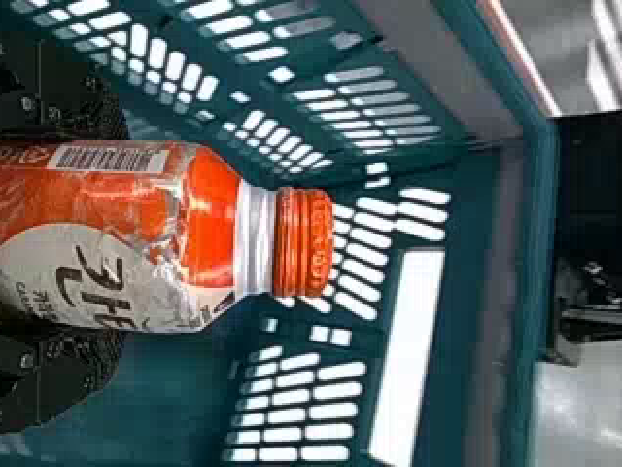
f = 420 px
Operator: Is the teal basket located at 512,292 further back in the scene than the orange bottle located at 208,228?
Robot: Yes.
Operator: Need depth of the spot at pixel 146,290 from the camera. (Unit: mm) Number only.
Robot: 127
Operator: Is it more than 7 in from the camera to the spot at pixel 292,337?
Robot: Yes.
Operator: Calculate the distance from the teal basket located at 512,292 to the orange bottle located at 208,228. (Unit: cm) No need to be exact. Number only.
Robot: 19
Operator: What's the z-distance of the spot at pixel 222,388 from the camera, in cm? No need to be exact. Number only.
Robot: 38
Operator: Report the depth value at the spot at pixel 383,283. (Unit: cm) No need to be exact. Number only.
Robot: 31
